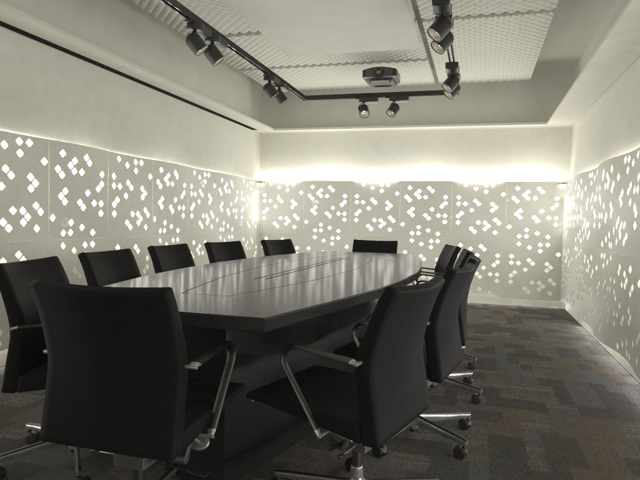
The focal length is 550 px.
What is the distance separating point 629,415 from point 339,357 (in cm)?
197

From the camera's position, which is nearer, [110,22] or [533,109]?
[110,22]

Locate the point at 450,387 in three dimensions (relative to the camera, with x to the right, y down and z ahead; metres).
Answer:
(0.74, 0.83, 3.14)

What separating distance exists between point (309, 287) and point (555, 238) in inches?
184

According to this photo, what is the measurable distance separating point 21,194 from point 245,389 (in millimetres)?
2235

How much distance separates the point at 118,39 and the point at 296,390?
3.69 metres

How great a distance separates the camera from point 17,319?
74.6 inches

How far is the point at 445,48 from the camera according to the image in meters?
3.08

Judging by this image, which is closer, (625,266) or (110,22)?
(625,266)

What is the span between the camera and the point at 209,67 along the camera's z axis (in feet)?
18.9

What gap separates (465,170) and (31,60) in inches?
181

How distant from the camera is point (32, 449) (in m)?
2.00

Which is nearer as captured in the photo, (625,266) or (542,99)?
(625,266)

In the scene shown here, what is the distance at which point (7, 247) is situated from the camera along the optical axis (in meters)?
3.27

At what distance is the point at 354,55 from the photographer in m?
5.27

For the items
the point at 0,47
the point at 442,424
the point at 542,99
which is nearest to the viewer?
the point at 442,424

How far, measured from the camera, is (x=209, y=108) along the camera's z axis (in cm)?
556

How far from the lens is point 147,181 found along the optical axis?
4656 millimetres

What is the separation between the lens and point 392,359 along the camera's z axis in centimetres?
159

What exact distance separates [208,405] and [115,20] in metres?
3.66

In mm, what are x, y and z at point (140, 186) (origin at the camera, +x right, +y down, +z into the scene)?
(-1478, -441, 4575)

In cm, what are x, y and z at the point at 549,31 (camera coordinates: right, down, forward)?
(206, -187, 498)

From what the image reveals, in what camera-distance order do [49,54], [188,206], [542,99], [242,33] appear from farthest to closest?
[542,99], [188,206], [242,33], [49,54]
